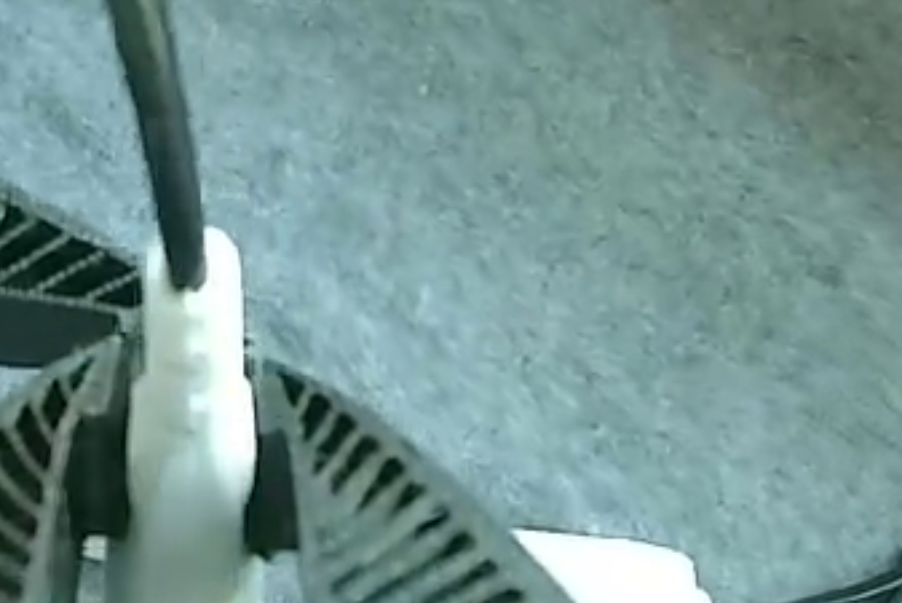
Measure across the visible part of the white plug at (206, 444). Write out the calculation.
True size: about 1.2 cm
Endpoints: (127, 444), (255, 444)
Size in pixels = 255 - 127 = 128 px
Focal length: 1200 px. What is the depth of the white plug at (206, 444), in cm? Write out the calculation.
Distance = focal length * true size / size in pixels = 1200 * 1.2 / 128 = 11.2 cm
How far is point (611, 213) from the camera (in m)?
0.372
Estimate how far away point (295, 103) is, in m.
0.357
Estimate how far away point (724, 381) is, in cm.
35.1
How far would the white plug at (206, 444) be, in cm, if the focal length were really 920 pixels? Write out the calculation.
Distance = focal length * true size / size in pixels = 920 * 1.2 / 128 = 8.6 cm
